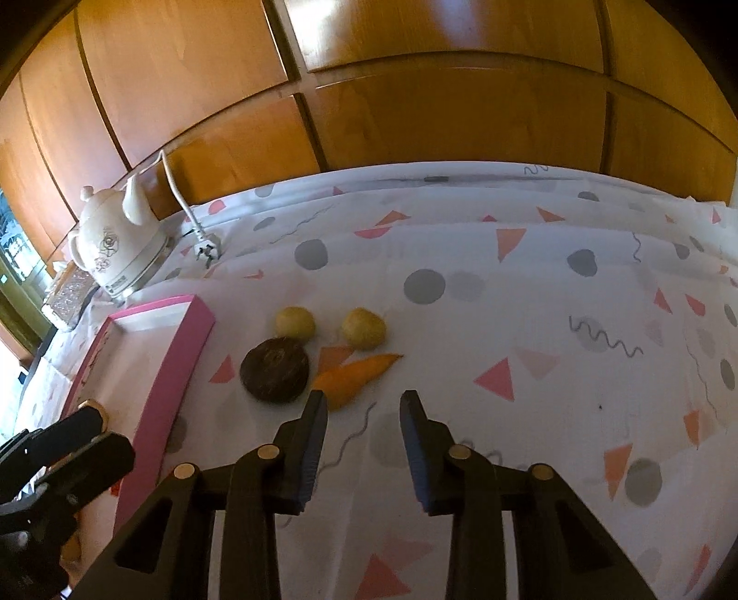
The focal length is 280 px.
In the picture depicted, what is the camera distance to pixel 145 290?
0.285m

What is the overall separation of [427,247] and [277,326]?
0.126m

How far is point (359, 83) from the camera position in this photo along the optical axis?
24.1cm

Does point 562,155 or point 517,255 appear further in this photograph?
point 562,155

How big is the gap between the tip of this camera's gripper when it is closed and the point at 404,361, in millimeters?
48

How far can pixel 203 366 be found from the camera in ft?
0.637

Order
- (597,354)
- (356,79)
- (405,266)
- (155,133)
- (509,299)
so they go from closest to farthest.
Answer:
(597,354), (509,299), (405,266), (356,79), (155,133)

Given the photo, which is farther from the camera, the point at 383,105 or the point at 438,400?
the point at 383,105

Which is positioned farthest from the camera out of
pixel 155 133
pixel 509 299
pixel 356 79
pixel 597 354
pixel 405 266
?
pixel 155 133

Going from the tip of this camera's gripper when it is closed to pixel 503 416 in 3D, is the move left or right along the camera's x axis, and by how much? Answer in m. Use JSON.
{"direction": "right", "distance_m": 0.075}

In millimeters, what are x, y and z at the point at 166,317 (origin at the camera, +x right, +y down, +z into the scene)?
(-192, -4, 230)

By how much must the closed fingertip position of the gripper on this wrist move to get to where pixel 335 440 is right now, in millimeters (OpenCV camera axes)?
(-16, 28, 16)

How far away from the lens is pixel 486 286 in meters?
0.189

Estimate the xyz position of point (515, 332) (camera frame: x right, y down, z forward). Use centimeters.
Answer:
(9.8, 0.7, 16.3)

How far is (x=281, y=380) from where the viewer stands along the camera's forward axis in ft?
0.512

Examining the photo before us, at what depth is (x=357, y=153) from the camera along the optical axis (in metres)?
0.315

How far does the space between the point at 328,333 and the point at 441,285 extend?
0.289ft

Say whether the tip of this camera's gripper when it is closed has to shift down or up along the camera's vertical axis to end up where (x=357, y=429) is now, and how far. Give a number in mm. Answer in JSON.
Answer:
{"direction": "down", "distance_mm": 22}

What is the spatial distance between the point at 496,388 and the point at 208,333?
21.9 cm

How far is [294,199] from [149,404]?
294 mm

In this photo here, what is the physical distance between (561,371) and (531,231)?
11.0 cm

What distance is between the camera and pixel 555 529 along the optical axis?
4.1cm

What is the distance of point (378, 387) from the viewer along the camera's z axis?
161 millimetres

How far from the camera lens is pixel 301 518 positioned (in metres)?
0.117

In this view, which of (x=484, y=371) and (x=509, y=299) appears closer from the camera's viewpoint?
(x=484, y=371)

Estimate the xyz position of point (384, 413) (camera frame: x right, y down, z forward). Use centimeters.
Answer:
(1.2, 5.1, 15.0)

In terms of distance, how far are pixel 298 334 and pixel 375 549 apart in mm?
136
